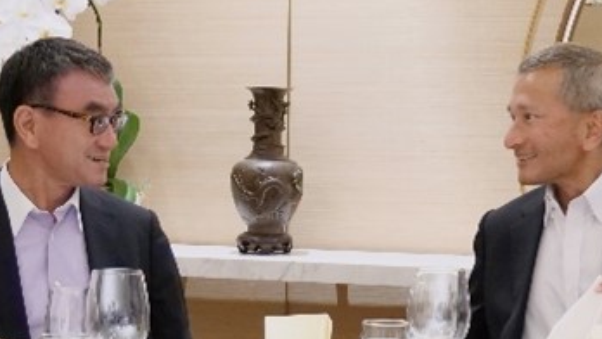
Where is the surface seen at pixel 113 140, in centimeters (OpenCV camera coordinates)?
(-40, -6, 322)

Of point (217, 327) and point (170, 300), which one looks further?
point (217, 327)

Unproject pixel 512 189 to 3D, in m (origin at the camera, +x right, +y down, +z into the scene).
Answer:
(0.61, 0.06, 4.29)

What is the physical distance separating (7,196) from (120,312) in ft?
3.10

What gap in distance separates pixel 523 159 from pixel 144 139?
1.63 m

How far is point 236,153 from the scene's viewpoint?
4.52 metres

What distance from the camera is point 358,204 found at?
14.5 feet

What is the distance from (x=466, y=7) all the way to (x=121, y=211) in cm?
151

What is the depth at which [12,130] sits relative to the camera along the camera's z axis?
322cm

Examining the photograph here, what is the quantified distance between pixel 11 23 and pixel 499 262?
1.41 metres

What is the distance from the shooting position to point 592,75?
10.8 feet

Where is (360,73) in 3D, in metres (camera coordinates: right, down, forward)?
(0.18, -0.28, 4.39)

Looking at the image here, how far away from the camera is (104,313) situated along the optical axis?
2221 millimetres

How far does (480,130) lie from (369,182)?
36 cm

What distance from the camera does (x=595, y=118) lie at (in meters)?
3.27

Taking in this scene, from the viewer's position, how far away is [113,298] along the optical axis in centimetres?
223

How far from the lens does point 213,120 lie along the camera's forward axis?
4.52 meters

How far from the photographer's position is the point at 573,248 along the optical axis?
323 centimetres

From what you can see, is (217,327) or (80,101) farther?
(217,327)

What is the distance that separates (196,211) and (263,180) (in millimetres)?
445

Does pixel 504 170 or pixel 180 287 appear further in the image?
pixel 504 170
